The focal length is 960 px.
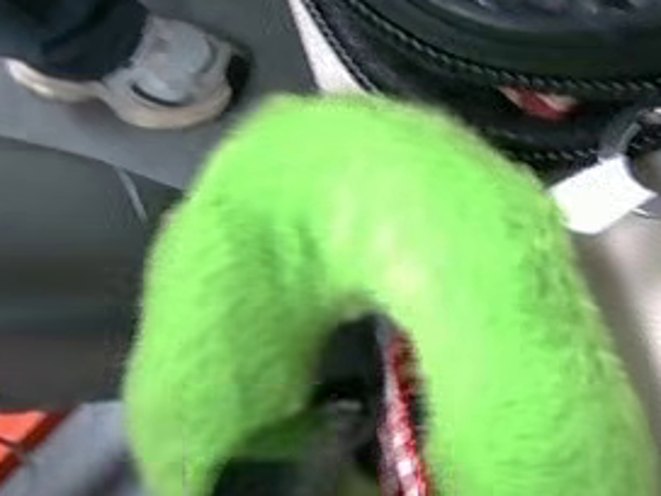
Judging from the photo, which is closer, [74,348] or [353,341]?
[353,341]

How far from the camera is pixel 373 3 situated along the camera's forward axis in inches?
4.97

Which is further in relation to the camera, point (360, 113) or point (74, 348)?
point (74, 348)

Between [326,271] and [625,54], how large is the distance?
0.045 meters

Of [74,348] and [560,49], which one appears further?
[74,348]

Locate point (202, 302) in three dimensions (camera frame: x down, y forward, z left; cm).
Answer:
(0.6, 10.8, 1.4)

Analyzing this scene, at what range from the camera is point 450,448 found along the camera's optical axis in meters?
0.098

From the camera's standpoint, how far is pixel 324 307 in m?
0.108

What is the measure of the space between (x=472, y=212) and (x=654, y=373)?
0.029m

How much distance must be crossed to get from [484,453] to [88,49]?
3.382 ft

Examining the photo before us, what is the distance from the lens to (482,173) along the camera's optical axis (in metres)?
0.112

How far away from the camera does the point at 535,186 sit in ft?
0.382

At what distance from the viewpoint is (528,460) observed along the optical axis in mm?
95

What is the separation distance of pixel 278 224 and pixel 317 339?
13mm

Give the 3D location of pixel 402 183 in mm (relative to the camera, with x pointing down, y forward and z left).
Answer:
(-7, 108, -8)

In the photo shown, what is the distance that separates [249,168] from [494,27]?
34 mm

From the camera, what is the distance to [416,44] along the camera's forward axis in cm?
12.3

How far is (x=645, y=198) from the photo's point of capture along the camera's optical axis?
0.380 feet

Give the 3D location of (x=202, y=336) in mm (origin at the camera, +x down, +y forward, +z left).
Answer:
(10, 107, 13)

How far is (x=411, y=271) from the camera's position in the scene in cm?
10.5
